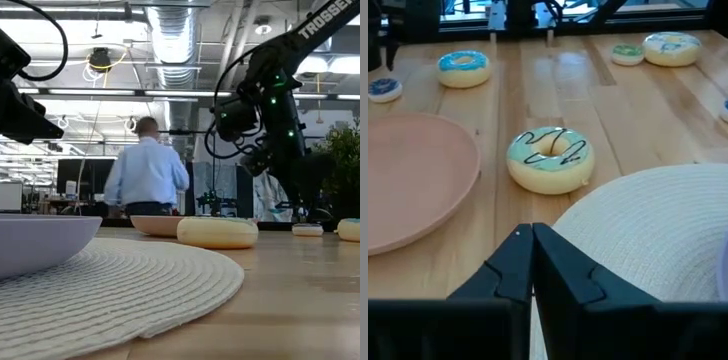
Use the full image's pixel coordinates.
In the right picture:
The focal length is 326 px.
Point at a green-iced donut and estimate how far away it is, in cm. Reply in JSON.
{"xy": [551, 159], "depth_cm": 29.5}
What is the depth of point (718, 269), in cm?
19.9
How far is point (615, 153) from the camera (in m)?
0.345
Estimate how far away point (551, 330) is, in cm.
8.0
